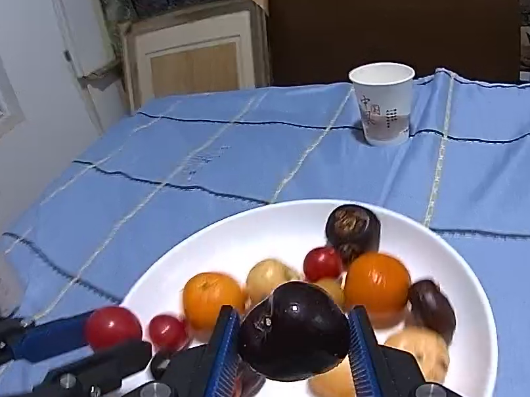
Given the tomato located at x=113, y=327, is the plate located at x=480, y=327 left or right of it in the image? right
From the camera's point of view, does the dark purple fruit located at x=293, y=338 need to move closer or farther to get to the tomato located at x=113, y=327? farther
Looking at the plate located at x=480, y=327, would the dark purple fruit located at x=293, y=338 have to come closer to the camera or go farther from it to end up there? farther
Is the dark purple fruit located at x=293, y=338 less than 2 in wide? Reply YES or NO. YES
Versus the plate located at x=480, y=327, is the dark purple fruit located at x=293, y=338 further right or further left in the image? left
